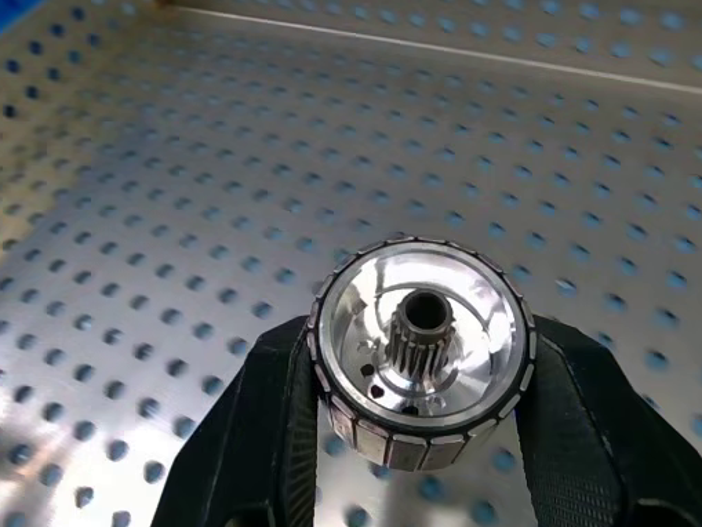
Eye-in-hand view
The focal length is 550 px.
Which is nearer to the camera, would you say: pixel (602, 391) or pixel (697, 175)?
a. pixel (602, 391)
b. pixel (697, 175)
a.

From the shiny silver roller at (421, 351), how far is pixel (581, 500)?
a. 0.029 metres
b. 0.015 metres
a.

If I'm looking through this camera, how far away is the shiny silver roller at (421, 351)?
a. 0.155 metres
b. 0.082 metres
b.

What is the distance between pixel (697, 175) and pixel (59, 210), measured point to point?
a. 0.145 metres
b. 0.252 metres
b.

